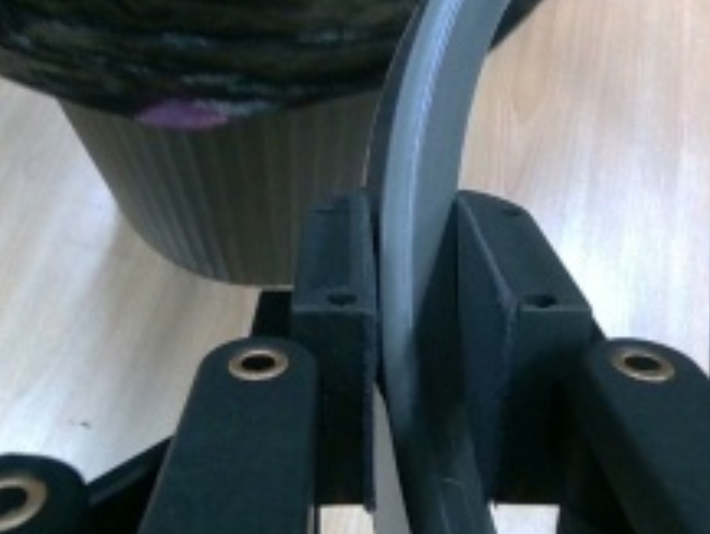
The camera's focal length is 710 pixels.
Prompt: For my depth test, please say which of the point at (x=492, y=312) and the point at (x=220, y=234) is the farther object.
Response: Looking at the point at (x=492, y=312) and the point at (x=220, y=234), the one further back is the point at (x=220, y=234).

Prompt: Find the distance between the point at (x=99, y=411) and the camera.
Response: The camera is separated from the point at (x=99, y=411) by 36.5 centimetres.

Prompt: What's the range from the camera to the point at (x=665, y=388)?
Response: The z-distance from the camera to the point at (x=665, y=388) is 7.0 centimetres.

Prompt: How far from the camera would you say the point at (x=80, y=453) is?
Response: The photo places the point at (x=80, y=453) at a depth of 35.5 centimetres.

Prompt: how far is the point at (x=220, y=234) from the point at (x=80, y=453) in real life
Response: In the real scene, the point at (x=80, y=453) and the point at (x=220, y=234) are separated by 13.2 centimetres, point to point.

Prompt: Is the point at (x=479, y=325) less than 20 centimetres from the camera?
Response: yes

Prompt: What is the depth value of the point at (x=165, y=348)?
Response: The point at (x=165, y=348) lies at roughly 38.0 centimetres from the camera.

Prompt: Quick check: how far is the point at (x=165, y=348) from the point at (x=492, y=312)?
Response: The point at (x=165, y=348) and the point at (x=492, y=312) are 32.3 centimetres apart.

